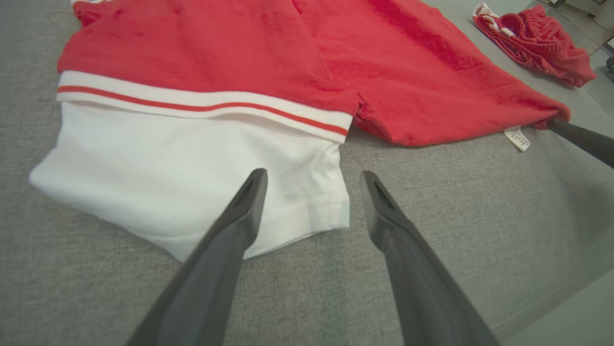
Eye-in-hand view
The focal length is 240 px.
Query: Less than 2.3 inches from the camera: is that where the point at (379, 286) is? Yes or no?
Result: No.
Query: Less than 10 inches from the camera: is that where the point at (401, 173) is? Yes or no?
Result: Yes.
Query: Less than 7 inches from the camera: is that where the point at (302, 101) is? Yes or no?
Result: Yes.
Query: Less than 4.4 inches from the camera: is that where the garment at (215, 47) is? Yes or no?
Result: No.
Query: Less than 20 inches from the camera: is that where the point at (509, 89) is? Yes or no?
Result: Yes.
